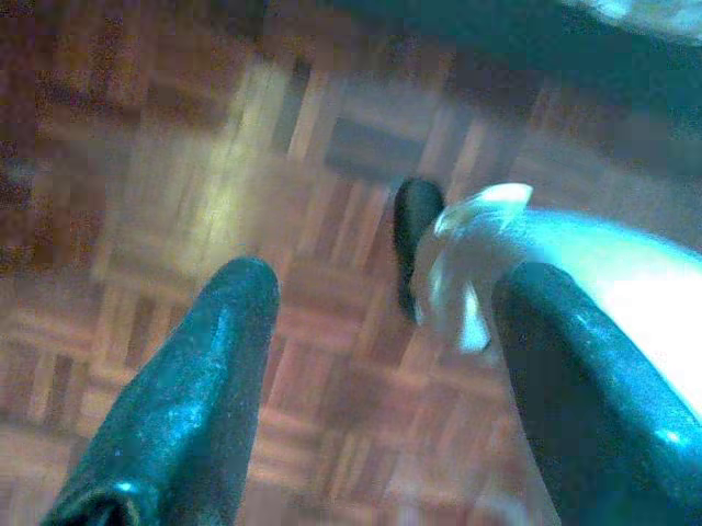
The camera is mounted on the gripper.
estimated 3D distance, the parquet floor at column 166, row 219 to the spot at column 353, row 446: 0.444 metres
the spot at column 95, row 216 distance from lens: 0.602 metres
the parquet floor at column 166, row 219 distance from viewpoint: 0.605 metres
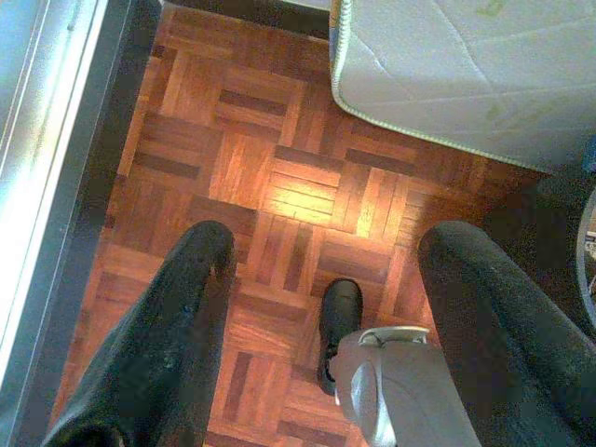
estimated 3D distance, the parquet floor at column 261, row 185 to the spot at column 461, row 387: 0.601 metres
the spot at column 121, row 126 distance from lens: 0.644 metres
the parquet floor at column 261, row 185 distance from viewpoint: 0.664 metres
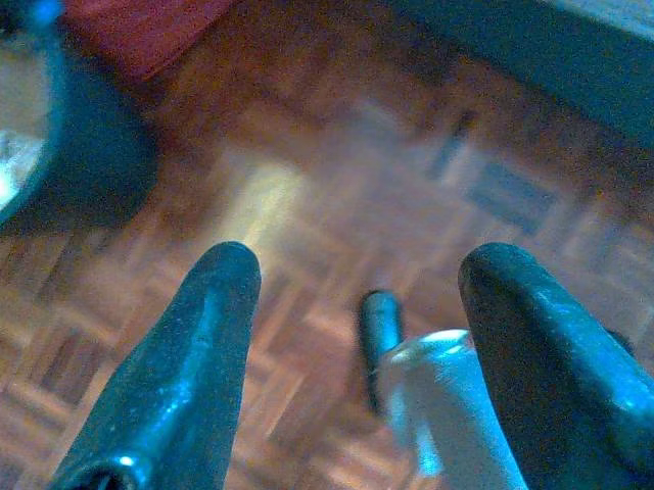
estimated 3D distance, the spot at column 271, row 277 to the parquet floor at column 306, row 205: 0.128 metres
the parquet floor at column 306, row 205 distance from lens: 0.663 metres
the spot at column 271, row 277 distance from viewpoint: 0.664 metres
